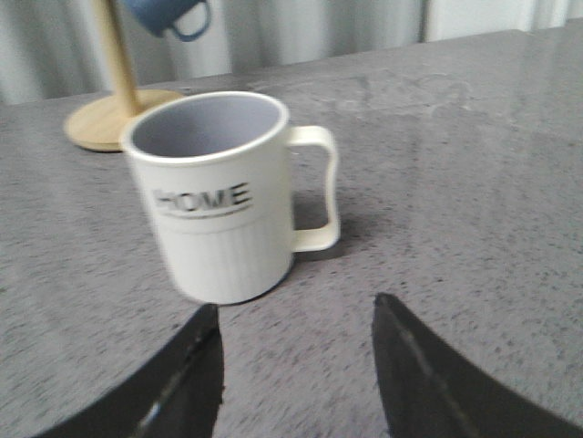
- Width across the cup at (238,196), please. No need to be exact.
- Roughly 0.11 meters.
